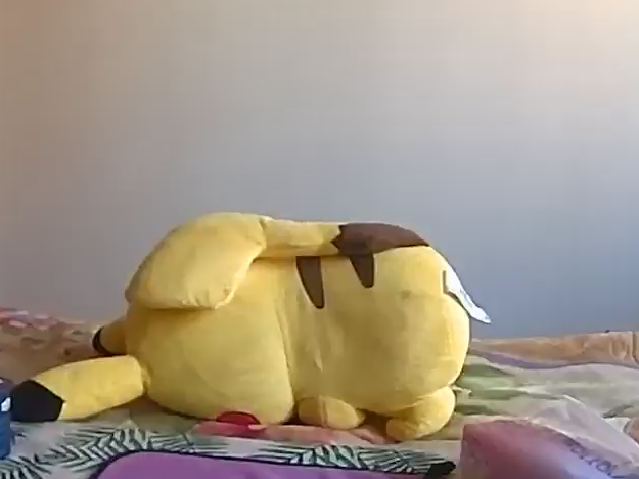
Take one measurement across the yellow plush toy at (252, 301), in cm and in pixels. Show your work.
Physical span ~ 20.9 cm
Opposite edges: (247, 412), (256, 216)
Span in pixels = sqrt((256 - 247)**2 + (412 - 216)**2) = 196 px
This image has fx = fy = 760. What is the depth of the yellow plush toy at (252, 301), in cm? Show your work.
Distance from the camera = focal length * physical span / span in pixels = 760 * 20.9 / 196 = 81.0 cm
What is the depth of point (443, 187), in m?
1.73
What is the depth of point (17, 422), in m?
0.69
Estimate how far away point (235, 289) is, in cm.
77.1
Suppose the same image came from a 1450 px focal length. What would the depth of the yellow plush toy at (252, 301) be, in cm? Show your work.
Distance from the camera = focal length * physical span / span in pixels = 1450 * 20.9 / 196 = 154.6 cm
